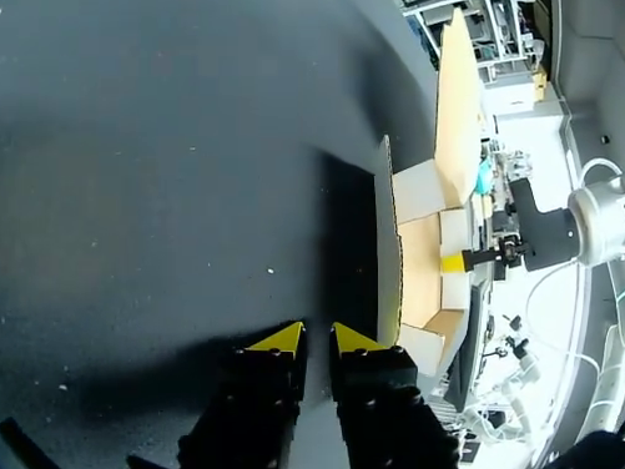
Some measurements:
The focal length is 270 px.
1. the depth at the spot at (409, 202)?
approx. 16.6 centimetres
2. quick q: the spot at (247, 137) under 20 centimetres from the cam?
yes
3. Distance of the spot at (201, 248) from the lens?
approx. 7.9 centimetres
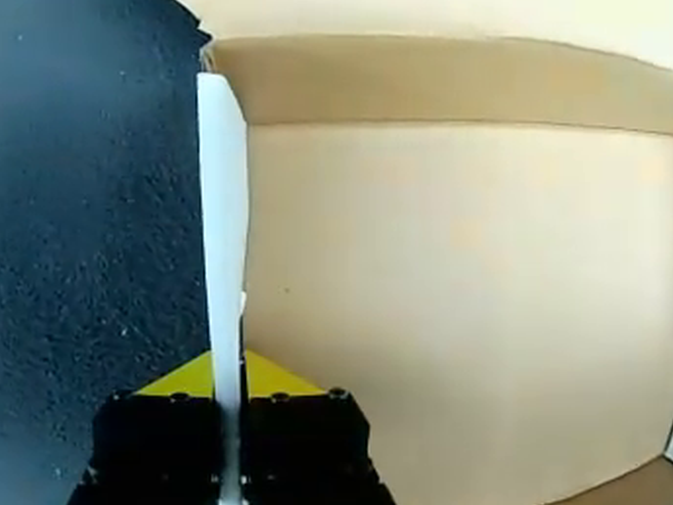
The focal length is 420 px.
4. the depth at the spot at (167, 155)?
approx. 10.7 centimetres
5. quick q: the spot at (482, 251) under 8 centimetres from the cam?
no
6. Distance of the spot at (480, 237) from the lens?
approx. 10.9 centimetres
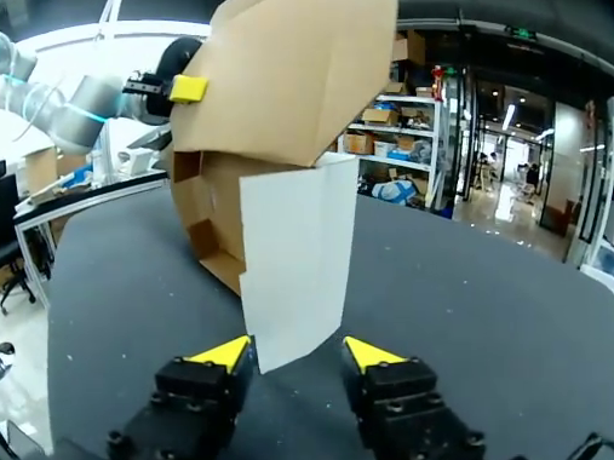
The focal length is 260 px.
7. the depth at the spot at (396, 367)?
approx. 7.6 centimetres
8. quick q: the spot at (279, 361) under 10 centimetres from the cam?
no
9. Distance of the spot at (348, 174) from the lens?
approx. 14.5 centimetres
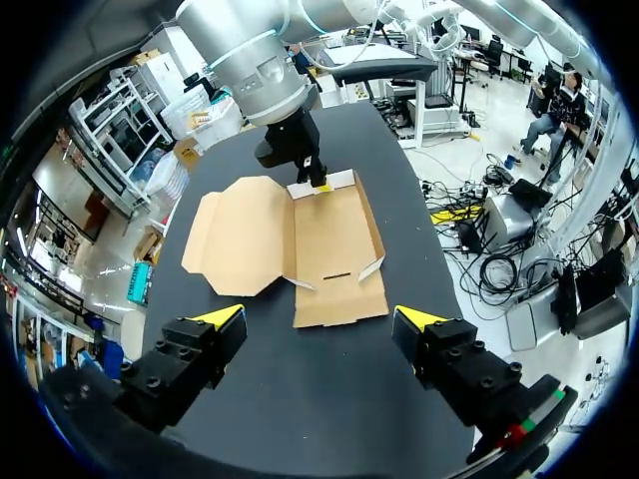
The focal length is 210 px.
10. the depth at the spot at (210, 238)?
approx. 32.4 centimetres
11. quick q: the spot at (328, 353) under 10 centimetres from the cam?
no
12. Distance of the spot at (249, 204) from the lens?
approx. 37.2 centimetres
